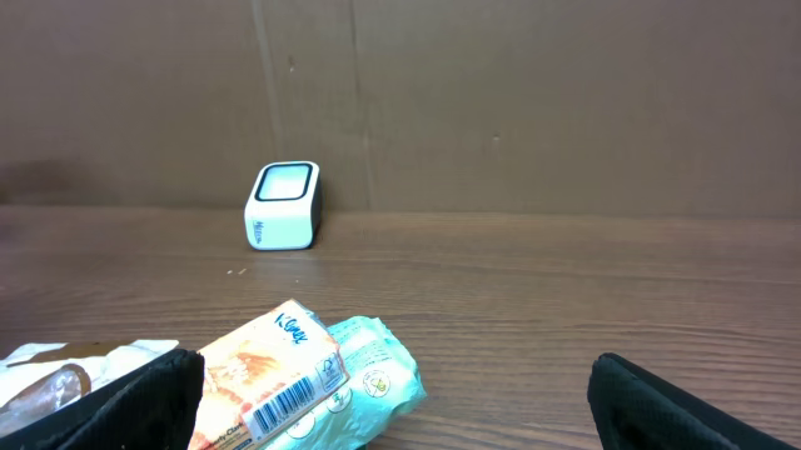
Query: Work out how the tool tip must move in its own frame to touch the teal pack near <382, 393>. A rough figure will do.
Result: Shift 1 cm left, 8 cm down and 7 cm forward.
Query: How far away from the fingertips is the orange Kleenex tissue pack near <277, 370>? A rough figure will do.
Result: The gap is 10 cm.
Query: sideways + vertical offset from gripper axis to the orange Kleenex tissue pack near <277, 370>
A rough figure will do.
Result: It's 5 cm left and 6 cm down.
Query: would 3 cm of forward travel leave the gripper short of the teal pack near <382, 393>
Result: Yes.
